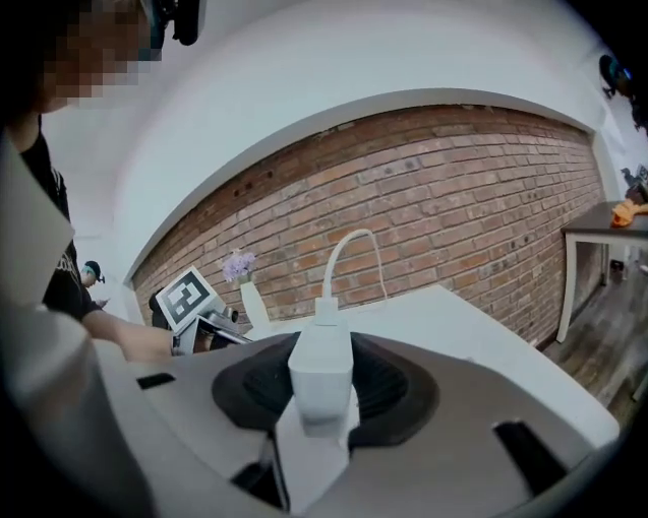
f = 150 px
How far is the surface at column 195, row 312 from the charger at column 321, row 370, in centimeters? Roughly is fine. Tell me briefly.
Looks like 15 cm.
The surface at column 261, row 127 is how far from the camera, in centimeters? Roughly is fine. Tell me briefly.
About 44 cm.
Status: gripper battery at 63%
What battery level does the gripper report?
The gripper battery is at 63%.
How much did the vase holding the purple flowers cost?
Can't tell from the photo.
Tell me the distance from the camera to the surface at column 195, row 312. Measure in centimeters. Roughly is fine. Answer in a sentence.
The camera is 13 cm from the surface at column 195, row 312.
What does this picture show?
A wide-angle view from a gripper shows a white device with a curved cable in front of a white table, with a brick wall behind and a person at the left.
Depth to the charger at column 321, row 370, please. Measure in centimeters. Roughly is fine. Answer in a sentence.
The depth is 7 cm.
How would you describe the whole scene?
A white table stands against a red brick wall set in a white surround, with purple flowers in a white vase and a black-and-white square marker on the left. A person in dark clothing is at the left edge, their face pixelated. On the right, another table with an orange item on it stands on a wood-look floor.
